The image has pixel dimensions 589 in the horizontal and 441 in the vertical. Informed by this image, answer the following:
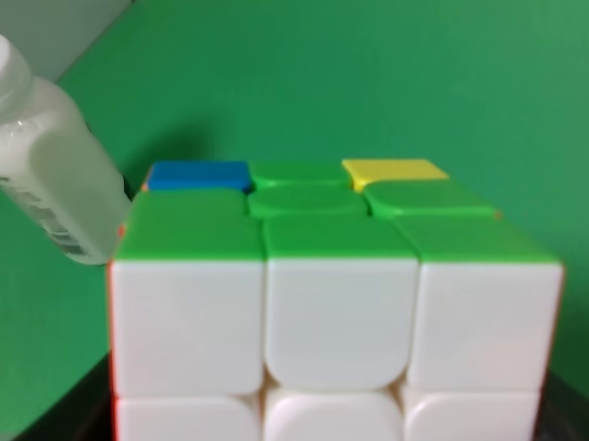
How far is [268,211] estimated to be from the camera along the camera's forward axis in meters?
0.09

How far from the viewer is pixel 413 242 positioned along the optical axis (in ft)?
0.27

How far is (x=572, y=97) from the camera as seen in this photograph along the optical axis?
418 mm

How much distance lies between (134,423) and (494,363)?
0.05 meters

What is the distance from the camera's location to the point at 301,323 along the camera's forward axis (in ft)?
0.26

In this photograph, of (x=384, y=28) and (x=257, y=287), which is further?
(x=384, y=28)

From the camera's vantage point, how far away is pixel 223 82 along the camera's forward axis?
0.48 meters

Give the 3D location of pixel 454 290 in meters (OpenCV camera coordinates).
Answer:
(0.019, 0.008, 0.080)

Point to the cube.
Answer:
(330, 322)

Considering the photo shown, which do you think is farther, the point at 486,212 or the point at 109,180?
the point at 109,180

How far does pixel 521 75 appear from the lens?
433mm

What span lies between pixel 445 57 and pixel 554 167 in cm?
11.1

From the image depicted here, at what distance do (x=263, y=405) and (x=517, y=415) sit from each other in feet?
0.11

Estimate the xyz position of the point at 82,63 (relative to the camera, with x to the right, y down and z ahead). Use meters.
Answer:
(-0.168, -0.124, 0.521)

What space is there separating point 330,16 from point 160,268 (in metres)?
0.45

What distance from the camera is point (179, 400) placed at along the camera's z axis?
0.08m

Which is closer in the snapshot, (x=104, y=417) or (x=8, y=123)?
(x=104, y=417)

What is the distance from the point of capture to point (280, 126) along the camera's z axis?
1.473 feet
